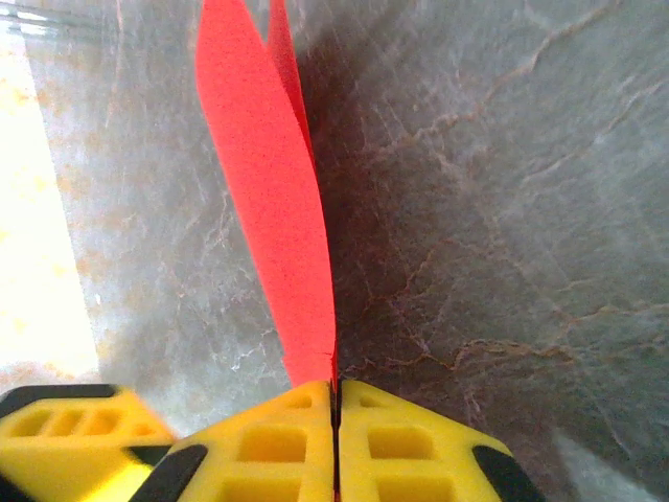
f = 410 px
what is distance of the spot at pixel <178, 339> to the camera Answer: Estimated at 0.282m.
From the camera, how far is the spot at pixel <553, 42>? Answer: I'd estimate 0.075m.
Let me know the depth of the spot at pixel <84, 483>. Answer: It's 0.130m away.
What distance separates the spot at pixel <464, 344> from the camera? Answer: Depth: 0.102m.
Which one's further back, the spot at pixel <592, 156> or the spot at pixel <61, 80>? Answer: That would be the spot at pixel <61, 80>.
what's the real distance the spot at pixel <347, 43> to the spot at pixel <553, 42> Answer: Approximately 0.057m.
